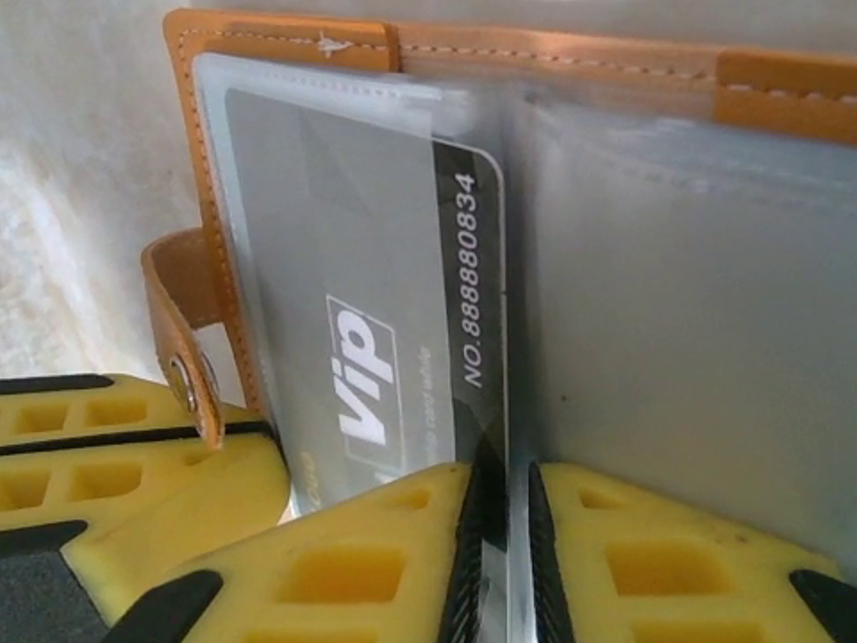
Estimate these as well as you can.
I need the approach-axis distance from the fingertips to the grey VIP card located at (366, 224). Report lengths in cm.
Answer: 1.2
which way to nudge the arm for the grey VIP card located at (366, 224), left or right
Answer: left
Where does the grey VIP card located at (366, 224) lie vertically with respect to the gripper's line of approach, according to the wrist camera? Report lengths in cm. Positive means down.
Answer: -3.4
